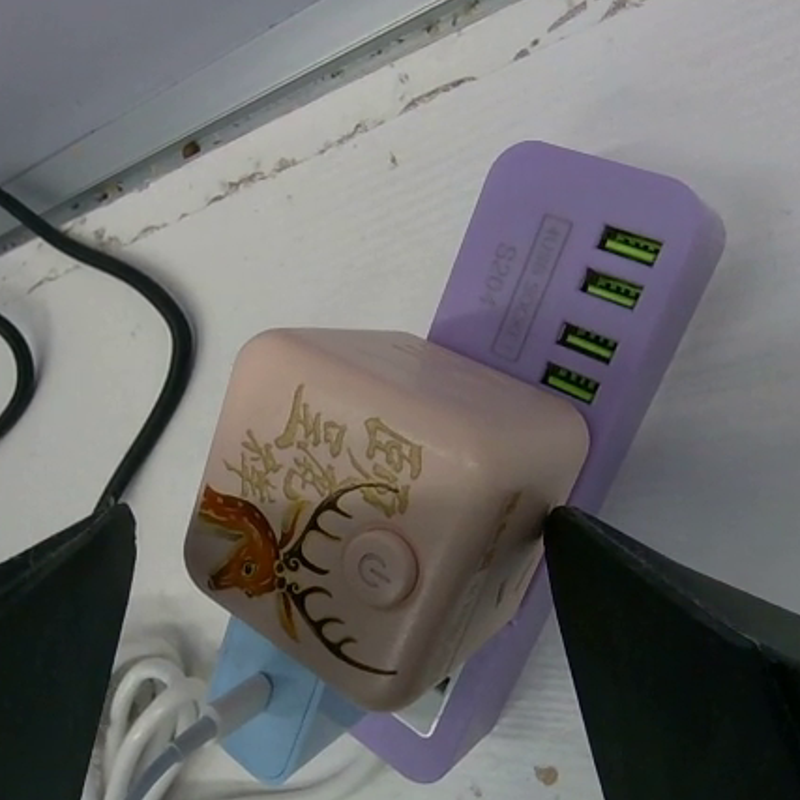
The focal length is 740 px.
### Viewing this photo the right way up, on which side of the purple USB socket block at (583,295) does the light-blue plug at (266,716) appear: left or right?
left

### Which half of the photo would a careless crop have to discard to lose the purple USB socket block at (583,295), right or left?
right

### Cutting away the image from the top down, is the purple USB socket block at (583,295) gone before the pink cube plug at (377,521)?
yes

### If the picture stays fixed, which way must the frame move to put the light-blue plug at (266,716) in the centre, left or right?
left

